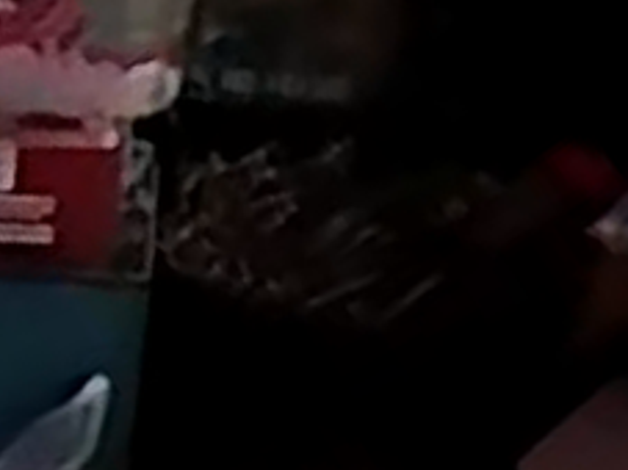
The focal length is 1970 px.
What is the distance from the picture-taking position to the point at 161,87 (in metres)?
0.948

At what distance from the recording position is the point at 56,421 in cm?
110.7

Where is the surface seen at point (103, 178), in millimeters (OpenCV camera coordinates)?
(-111, -30, 1041)

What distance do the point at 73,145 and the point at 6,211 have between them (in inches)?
1.96

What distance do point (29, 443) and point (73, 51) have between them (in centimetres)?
28.0

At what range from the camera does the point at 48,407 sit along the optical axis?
111.1 centimetres

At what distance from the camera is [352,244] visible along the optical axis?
4.222ft

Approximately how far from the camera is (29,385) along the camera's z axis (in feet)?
3.635

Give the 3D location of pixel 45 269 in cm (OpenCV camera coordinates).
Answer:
(-14.4, 1.8, 105.3)

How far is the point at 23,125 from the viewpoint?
3.248ft

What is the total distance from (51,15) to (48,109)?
58 millimetres

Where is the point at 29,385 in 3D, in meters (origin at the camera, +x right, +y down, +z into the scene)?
(-0.161, 0.085, 1.108)

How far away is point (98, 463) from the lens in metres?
1.132

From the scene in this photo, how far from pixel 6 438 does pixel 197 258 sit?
0.608ft

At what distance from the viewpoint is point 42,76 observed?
3.083ft

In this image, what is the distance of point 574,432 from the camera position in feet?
3.869

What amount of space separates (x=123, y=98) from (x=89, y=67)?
0.023m
